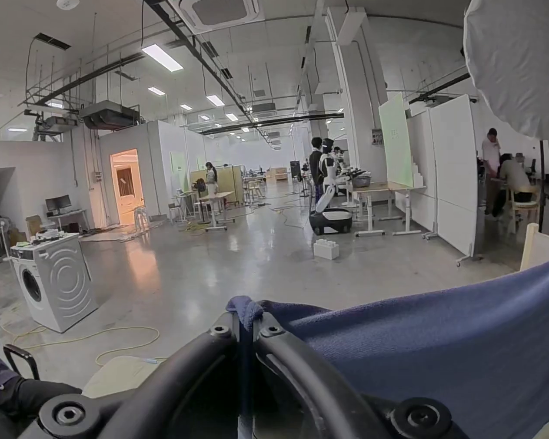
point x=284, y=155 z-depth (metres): 6.9
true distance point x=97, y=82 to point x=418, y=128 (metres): 7.6
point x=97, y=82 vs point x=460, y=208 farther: point x=97, y=82
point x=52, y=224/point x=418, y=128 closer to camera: point x=418, y=128
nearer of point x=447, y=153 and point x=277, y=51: point x=447, y=153
